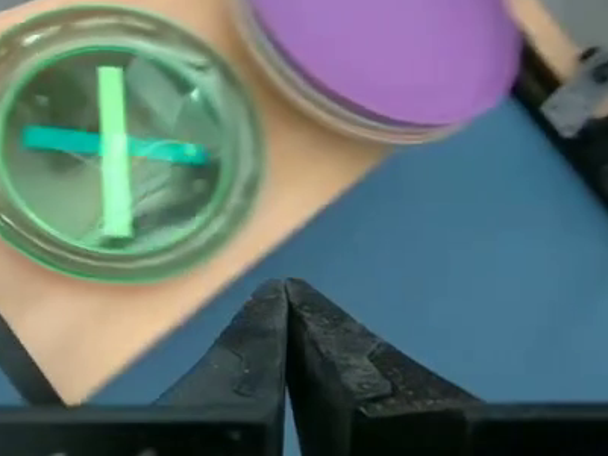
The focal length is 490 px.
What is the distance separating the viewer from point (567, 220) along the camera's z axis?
58.3 centimetres

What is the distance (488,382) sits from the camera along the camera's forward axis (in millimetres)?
477

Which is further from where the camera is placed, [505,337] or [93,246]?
[505,337]

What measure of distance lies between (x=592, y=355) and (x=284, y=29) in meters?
0.481

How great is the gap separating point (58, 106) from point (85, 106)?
13 mm

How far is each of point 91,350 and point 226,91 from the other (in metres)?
0.150

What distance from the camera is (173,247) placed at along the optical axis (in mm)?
221

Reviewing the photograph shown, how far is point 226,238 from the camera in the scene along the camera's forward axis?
0.773 ft

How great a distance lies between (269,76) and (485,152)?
360mm

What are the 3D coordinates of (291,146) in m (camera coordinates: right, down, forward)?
(-0.008, -0.046, 0.278)

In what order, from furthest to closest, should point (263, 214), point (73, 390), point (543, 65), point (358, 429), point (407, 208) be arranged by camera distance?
point (543, 65)
point (407, 208)
point (263, 214)
point (73, 390)
point (358, 429)

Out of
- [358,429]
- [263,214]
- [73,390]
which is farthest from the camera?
[263,214]

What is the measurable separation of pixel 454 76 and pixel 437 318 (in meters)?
0.254

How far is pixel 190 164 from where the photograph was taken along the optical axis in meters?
0.244

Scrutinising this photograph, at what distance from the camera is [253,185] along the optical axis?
25.1 cm

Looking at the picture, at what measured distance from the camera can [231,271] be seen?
0.245m

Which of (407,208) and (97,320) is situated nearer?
(97,320)

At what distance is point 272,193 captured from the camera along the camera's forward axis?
0.265m

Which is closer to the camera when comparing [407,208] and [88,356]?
[88,356]

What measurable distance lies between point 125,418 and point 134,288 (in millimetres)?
201

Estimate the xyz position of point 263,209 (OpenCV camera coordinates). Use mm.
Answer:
(-22, -10, 260)

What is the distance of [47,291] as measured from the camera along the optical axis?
0.676 ft

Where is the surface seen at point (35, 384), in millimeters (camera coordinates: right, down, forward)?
(-114, 66, 197)
